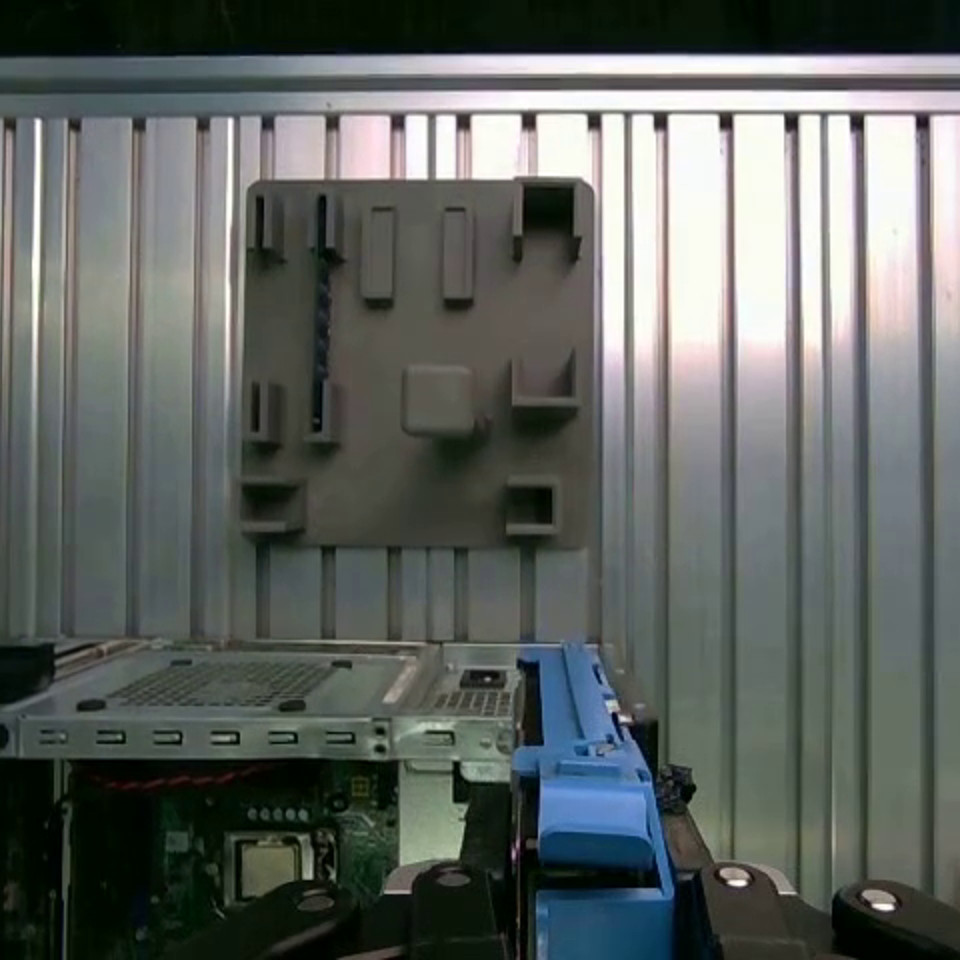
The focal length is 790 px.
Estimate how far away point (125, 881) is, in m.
0.424
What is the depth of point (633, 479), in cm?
47.1
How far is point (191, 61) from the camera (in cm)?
47.6
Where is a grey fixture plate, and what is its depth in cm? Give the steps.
Pixel: (459, 281)
Edges: (415, 544), (419, 182)
Size in the image = sqrt((419 - 415)^2 + (544 - 182)^2) = 362 px
Physical size ≈ 21.3 cm
Distance from the camera = focal length * physical size / size in the image = 790 * 21.3 / 362 = 46.5 cm
